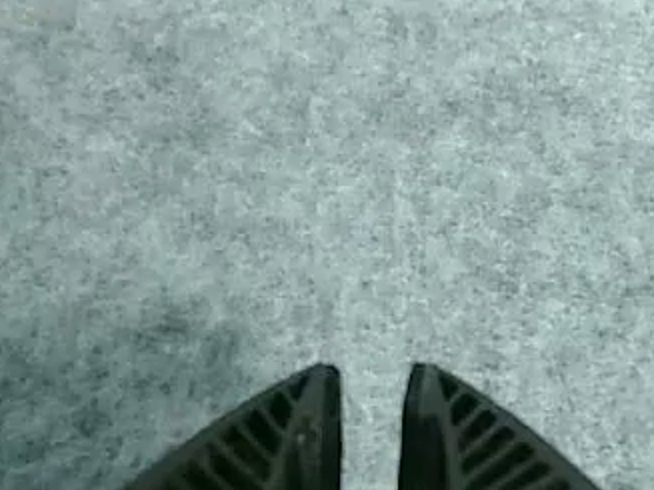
The spot at (97,109): less than 10 cm from camera?
no

How far do you reckon the spot at (441,357) is from the spot at (495,37)?
~7.7 cm

Estimate depth: the spot at (441,357).
~17.0 cm

what is distance of the spot at (495,37) to the camera
~20.0 cm

